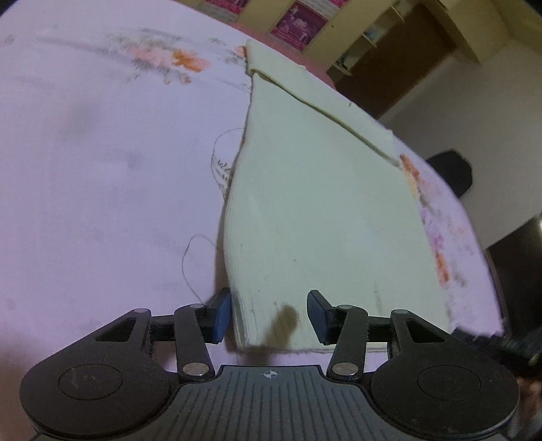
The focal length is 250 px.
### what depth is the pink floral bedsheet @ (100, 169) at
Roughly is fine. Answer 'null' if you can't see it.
114 mm

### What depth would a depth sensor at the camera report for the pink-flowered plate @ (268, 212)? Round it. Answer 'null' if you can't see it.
null

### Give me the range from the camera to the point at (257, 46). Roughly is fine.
381 mm

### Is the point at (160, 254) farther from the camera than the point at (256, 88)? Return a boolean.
false

